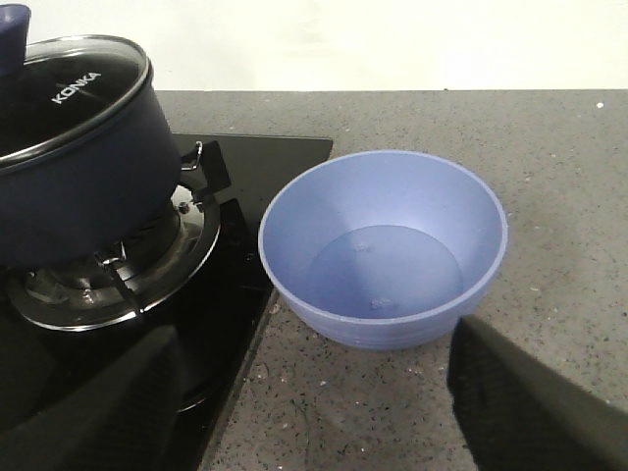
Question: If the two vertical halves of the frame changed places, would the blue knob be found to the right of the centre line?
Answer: yes

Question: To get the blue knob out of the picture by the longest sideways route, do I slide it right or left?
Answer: right

